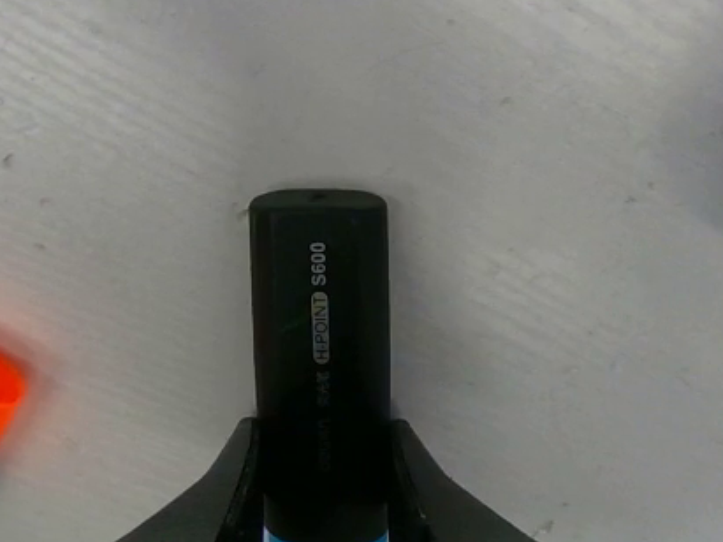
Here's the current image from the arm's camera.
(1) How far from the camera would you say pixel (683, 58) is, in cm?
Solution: About 11.7 cm.
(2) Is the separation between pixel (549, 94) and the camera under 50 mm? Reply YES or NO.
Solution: NO.
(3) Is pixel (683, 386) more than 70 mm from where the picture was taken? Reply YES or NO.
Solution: YES.
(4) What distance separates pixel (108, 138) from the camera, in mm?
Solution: About 122 mm.
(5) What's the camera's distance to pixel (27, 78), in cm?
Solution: About 11.8 cm.
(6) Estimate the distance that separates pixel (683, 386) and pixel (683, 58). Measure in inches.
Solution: About 2.6 in.
